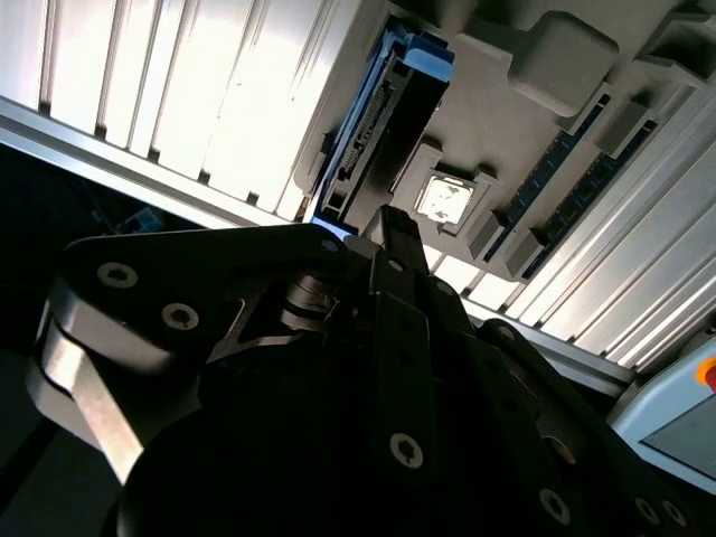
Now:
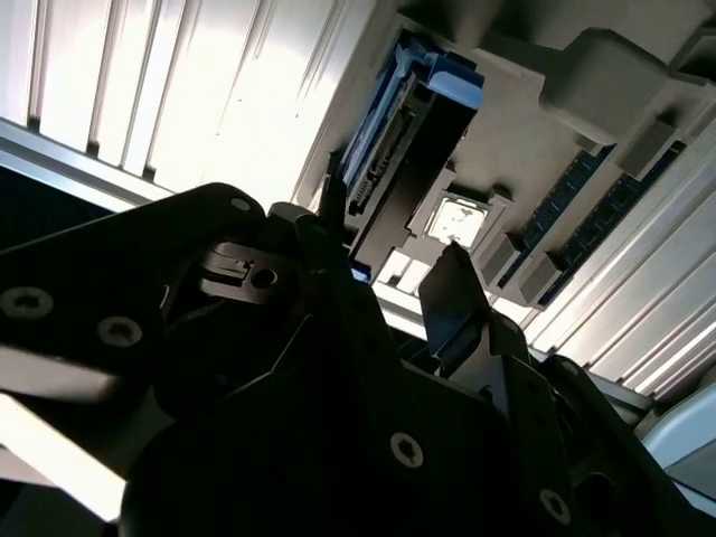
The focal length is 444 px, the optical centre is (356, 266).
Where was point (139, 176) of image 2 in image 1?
[144, 157]
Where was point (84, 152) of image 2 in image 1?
[92, 135]
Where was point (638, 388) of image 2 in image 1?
[620, 361]
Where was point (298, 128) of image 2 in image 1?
[294, 111]
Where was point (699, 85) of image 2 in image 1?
[666, 66]
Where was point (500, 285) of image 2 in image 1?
[486, 260]
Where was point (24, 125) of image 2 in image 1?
[35, 109]
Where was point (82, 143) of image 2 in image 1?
[90, 126]
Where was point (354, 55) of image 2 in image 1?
[345, 41]
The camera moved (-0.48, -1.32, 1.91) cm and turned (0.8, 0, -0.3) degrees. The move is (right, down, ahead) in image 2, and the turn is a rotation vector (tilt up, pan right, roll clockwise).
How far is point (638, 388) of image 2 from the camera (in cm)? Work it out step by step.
In image 1: (620, 361)
Lens distortion: small
Corrected for the turn = (620, 361) rotated by (-0.8, 0, 0.3) degrees = (620, 369)
Shift in y = 369 - 388 = -19 px
Pixels from centre = 369 - 266 = 103 px
Depth = (focal length · move down - pixels from centre · move ahead) / shift = (444 · (-1.32) - 103 · 1.91) / (-19) = (-586.08 - 196.73) / (-19) = -782.81 / (-19) = 41.2 cm
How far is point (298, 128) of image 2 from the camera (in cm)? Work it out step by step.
In image 1: (294, 111)
Lens distortion: small
Corrected for the turn = (294, 111) rotated by (-0.8, 0, 0.3) degrees = (295, 118)
Shift in y = 118 - 128 = -10 px
Pixels from centre = 118 - 266 = -148 px
Depth = (focal length · move down - pixels from centre · move ahead) / shift = (444 · (-1.32) - (-148) · 1.91) / (-10) = (-586.08 - (-282.68)) / (-10) = -303.4 / (-10) = 30.3 cm
